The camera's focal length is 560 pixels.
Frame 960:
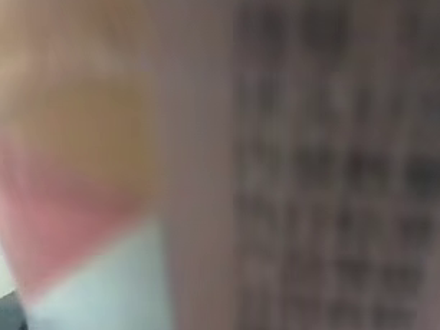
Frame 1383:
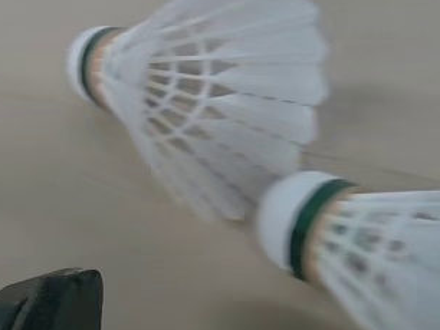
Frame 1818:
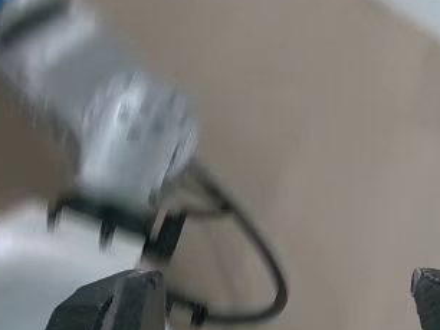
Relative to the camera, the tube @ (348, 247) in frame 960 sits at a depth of 4.4 cm.
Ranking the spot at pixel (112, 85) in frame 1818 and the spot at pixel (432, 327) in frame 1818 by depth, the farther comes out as the spot at pixel (112, 85) in frame 1818.
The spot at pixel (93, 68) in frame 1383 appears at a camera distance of 17.1 cm.
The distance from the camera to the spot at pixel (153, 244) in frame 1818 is 27.0 cm.
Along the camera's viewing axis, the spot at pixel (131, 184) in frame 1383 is 16.1 cm out.
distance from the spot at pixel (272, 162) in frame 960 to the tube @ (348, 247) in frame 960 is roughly 0.9 cm
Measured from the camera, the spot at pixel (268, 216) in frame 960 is 4.5 cm away.
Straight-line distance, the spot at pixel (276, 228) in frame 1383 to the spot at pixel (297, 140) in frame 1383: 4.0 cm.
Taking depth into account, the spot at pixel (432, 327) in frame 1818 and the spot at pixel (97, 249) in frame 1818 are 15.8 cm apart.
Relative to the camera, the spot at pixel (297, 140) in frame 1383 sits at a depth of 15.7 cm.
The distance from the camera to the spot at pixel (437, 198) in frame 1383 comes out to 10.8 cm.
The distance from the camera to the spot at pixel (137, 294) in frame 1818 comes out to 7.9 cm.
